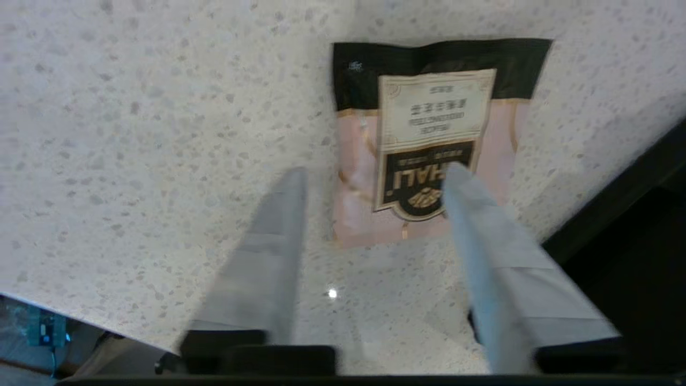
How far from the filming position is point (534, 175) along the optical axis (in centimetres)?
17.9

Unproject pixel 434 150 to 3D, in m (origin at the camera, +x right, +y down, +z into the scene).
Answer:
(0.038, -0.019, 0.153)

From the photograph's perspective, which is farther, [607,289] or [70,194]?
[607,289]

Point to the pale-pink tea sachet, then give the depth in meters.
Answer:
[423, 139], 0.150 meters

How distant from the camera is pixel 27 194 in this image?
0.420ft

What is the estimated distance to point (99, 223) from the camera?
13.9 cm

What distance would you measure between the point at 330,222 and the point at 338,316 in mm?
61

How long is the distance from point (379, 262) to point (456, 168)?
0.07m

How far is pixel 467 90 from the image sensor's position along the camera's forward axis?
0.14m

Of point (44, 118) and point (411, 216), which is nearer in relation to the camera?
point (44, 118)

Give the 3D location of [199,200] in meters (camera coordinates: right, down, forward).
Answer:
(-0.061, 0.002, 0.144)

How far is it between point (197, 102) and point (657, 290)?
235 millimetres

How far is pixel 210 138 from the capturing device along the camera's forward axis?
13.4 cm

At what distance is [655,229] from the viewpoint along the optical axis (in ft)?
0.61

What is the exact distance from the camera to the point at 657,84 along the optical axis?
0.563 ft

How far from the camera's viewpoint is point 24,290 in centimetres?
14.5

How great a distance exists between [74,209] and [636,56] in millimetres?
250

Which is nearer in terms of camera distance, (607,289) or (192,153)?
(192,153)
